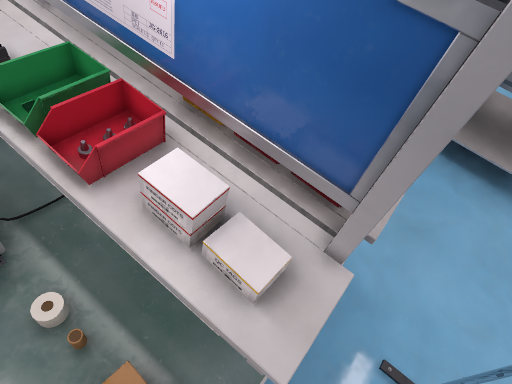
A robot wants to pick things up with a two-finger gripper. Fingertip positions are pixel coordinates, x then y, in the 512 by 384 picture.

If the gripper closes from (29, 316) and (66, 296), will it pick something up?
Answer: Yes

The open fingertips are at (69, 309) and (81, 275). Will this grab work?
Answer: No

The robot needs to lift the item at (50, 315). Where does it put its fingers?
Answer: [[32, 325], [69, 297]]

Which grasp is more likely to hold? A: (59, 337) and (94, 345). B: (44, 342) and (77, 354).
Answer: A

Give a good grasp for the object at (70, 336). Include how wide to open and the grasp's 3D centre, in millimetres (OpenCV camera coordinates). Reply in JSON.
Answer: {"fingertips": [[67, 349], [89, 331]], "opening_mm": 53, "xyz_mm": [-406, 338, 769]}

